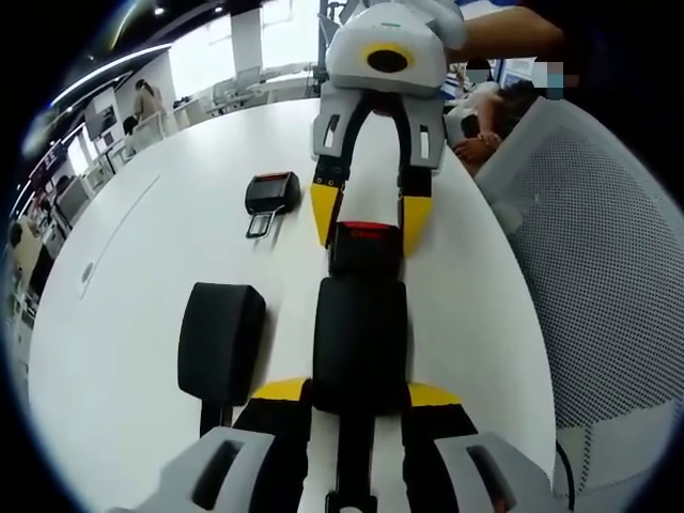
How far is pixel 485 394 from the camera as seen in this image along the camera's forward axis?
0.384 feet

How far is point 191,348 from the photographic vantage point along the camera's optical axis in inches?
4.15

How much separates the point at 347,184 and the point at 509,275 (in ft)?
0.628

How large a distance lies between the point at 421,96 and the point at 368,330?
6.64 inches

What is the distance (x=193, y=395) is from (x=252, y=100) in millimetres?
3859

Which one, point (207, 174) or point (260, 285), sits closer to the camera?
point (260, 285)

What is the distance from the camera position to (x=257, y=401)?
76mm

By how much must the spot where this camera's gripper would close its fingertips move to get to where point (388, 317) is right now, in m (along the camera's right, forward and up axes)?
(0.015, 0.002, 0.035)

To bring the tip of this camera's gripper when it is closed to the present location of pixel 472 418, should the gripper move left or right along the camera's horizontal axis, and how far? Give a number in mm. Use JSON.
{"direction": "right", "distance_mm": 74}

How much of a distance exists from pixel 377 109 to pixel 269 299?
0.609ft

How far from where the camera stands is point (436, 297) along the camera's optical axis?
0.525 ft

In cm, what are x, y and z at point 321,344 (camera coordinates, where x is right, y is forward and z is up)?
(-1.6, 11.1, -3.7)

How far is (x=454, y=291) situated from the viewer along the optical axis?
16.3 centimetres

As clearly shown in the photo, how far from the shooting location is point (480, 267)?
0.176 metres

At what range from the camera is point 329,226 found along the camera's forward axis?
173mm

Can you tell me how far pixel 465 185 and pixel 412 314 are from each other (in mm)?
201

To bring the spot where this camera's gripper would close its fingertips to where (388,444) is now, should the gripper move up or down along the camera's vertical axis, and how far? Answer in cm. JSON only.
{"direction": "down", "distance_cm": 4.2}

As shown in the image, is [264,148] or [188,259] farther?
[264,148]

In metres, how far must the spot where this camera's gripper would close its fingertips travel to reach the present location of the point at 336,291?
0.051

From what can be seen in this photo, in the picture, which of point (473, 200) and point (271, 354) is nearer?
point (271, 354)

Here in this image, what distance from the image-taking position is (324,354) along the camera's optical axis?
0.108 m

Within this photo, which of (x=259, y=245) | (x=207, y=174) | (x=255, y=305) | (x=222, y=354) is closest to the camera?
(x=222, y=354)

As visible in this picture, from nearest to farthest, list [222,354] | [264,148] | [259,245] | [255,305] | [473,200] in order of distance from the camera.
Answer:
1. [222,354]
2. [255,305]
3. [259,245]
4. [473,200]
5. [264,148]

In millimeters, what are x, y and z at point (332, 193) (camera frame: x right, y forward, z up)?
(-15, 162, 59)

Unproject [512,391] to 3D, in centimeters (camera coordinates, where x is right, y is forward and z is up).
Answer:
(11.4, 11.6, -8.5)

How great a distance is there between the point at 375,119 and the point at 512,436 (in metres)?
0.527

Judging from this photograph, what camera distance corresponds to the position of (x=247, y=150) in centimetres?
30.8
